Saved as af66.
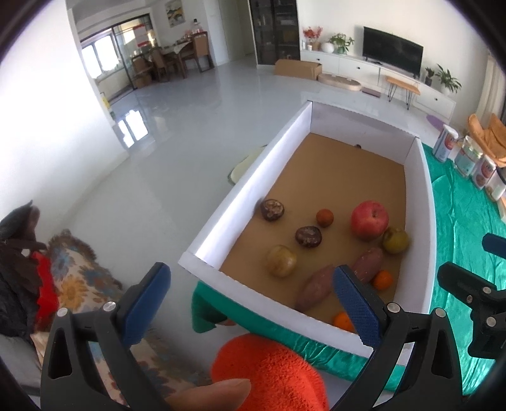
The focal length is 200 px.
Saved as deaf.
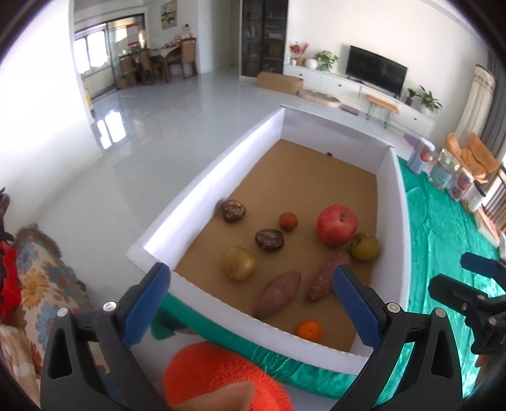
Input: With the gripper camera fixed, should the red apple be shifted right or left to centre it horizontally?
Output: left
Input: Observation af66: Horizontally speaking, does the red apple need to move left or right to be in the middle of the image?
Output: left
